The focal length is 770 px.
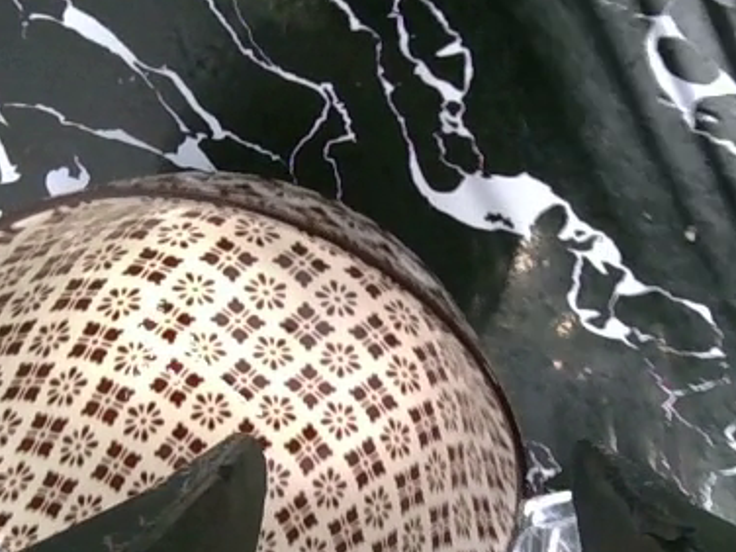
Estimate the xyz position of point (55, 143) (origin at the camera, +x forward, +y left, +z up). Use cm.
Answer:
(18.6, 7.2, 3.0)

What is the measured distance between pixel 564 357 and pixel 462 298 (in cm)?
3.0

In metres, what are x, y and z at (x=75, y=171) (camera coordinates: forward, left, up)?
(0.189, 0.068, 0.024)

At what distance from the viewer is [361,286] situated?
17.4cm

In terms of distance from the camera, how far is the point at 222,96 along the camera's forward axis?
0.17 meters

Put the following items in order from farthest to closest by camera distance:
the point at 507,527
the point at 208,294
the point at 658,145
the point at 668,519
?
the point at 208,294 > the point at 658,145 > the point at 507,527 > the point at 668,519

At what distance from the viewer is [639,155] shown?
0.16 m

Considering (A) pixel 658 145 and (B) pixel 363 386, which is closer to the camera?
(A) pixel 658 145

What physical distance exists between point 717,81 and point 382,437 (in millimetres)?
110

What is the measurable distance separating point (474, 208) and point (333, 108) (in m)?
0.04

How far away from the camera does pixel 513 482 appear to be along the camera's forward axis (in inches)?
5.20

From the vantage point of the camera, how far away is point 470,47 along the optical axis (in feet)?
0.52

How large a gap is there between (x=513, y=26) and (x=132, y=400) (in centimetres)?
12.1

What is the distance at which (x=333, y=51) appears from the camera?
165mm

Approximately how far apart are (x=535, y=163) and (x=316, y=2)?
0.06 meters

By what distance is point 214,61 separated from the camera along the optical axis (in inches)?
6.71

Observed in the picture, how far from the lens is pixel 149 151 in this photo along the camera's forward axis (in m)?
0.18

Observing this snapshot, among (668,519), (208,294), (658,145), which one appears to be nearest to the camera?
(668,519)

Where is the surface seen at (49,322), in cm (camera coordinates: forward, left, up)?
(16.6, 6.7, -1.0)

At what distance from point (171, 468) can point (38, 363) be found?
43mm

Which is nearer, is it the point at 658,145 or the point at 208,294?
the point at 658,145

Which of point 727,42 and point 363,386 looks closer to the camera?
point 727,42

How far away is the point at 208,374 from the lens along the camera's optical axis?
0.634 ft
